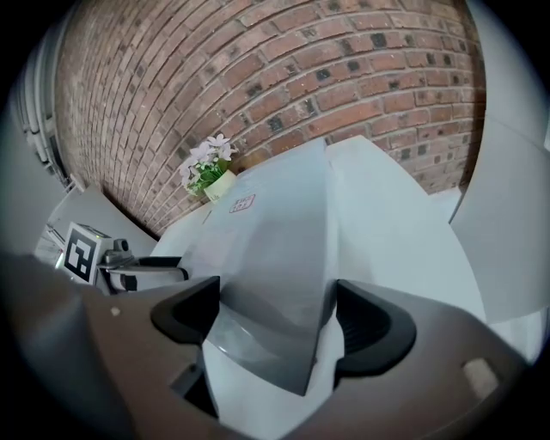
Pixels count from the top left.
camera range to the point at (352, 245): 13.2 cm
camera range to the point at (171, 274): 12.3 cm
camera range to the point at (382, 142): 29.6 cm
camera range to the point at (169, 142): 36.1 cm
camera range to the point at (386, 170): 16.6 cm
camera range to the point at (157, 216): 73.6 cm
